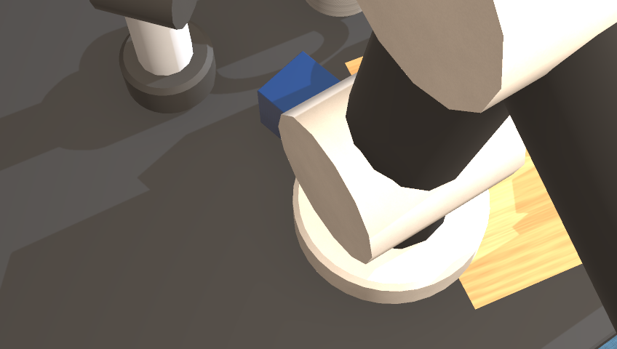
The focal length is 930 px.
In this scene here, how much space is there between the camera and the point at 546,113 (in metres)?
0.345

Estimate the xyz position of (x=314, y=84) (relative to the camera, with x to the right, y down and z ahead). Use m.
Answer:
(0.005, -0.066, 0.684)

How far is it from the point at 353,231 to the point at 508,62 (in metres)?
0.282

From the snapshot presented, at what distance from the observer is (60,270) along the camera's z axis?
2.210ft

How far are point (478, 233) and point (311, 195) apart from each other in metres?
0.123

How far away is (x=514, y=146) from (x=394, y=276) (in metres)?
0.129

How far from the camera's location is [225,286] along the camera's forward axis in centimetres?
66.7

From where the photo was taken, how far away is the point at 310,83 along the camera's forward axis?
0.685m

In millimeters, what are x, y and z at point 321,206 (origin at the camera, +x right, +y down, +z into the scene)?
(9, 21, 604)

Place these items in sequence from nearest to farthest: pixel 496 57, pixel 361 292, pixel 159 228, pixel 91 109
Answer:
pixel 496 57, pixel 361 292, pixel 159 228, pixel 91 109

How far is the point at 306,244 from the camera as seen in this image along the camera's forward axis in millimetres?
647

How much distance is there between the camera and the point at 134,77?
70.4cm

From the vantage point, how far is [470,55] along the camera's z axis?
31.0cm

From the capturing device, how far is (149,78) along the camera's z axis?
27.69 inches

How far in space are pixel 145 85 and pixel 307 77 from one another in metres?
0.122

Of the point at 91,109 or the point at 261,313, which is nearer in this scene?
the point at 261,313

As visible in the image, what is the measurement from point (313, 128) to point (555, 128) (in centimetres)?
21.3

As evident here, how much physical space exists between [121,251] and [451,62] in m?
0.411

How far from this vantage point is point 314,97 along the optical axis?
0.575 meters

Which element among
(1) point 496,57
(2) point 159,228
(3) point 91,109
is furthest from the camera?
(3) point 91,109

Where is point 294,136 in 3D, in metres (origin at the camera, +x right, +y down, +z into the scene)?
(-0.009, -0.023, 0.574)

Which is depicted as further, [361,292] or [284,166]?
[284,166]

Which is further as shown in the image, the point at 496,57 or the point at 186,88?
the point at 186,88
